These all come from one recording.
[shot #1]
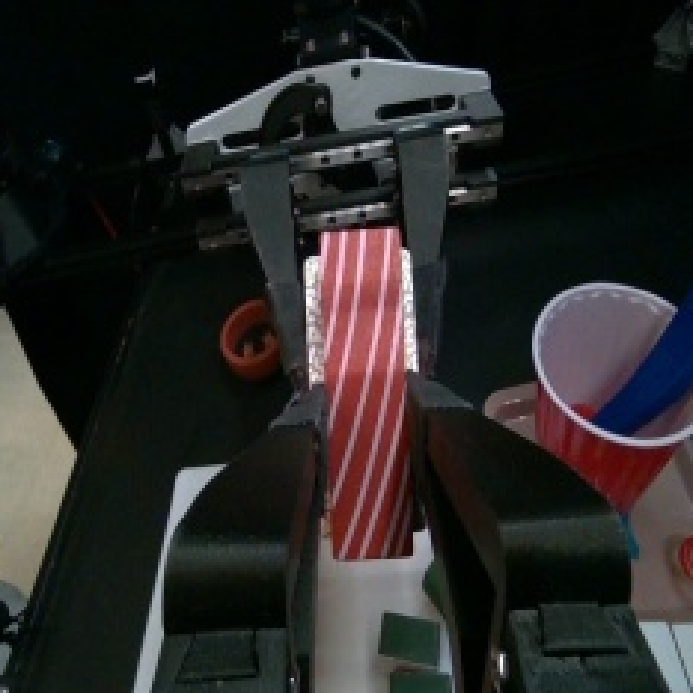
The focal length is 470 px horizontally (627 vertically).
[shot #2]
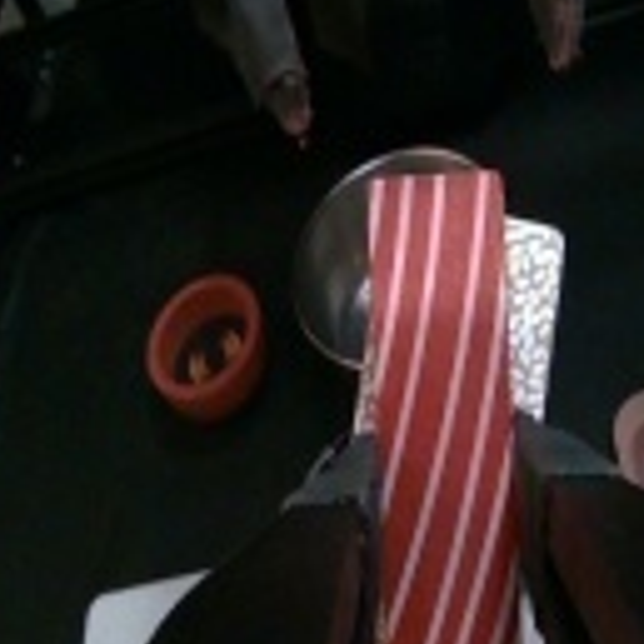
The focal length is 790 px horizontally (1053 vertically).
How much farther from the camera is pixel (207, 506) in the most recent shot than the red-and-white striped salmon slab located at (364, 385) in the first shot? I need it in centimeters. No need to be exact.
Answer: 29cm
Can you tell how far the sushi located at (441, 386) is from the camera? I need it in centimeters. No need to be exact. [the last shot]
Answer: 14cm
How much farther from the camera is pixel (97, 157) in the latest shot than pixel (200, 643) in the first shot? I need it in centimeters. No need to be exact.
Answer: 52cm
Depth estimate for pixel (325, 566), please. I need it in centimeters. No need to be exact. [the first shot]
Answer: 35cm
